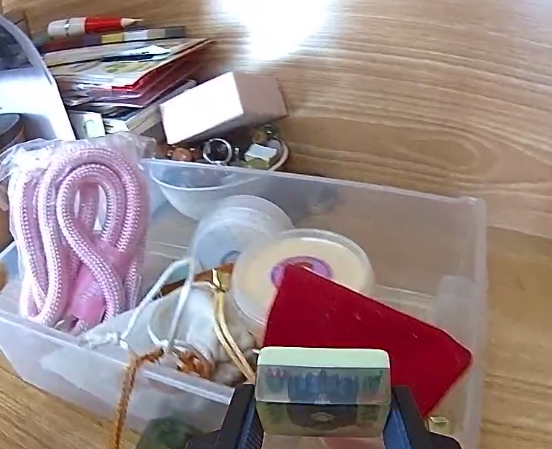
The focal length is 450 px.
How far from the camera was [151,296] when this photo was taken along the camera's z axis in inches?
8.44

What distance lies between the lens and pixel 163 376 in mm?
153

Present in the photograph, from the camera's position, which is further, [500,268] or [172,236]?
[172,236]

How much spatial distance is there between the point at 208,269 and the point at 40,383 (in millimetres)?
125

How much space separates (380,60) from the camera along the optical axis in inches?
12.70

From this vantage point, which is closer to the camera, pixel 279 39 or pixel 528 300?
pixel 528 300

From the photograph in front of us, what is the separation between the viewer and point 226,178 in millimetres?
293

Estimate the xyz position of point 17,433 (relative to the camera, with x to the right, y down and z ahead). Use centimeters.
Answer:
(-15.4, 11.4, 20.9)

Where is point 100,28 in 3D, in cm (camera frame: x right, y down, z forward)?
(-15.8, -17.9, 35.5)

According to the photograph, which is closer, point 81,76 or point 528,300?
point 528,300

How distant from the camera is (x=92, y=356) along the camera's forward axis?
0.168m

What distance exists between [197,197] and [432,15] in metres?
0.216

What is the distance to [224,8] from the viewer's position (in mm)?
348

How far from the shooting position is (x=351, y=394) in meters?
0.102

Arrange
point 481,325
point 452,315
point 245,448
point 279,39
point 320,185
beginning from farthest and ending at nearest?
point 279,39 → point 320,185 → point 452,315 → point 481,325 → point 245,448

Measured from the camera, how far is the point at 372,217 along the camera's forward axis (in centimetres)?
26.7

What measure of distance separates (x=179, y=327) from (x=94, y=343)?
0.046 metres

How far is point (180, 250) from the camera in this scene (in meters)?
0.338

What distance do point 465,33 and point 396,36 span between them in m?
0.052

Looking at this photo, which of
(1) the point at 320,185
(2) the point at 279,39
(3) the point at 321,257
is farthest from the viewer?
(2) the point at 279,39

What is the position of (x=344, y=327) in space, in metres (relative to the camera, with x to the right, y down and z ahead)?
(0.025, 0.037, 0.159)

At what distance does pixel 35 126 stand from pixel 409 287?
31.1 cm

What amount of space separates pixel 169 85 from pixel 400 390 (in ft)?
0.973
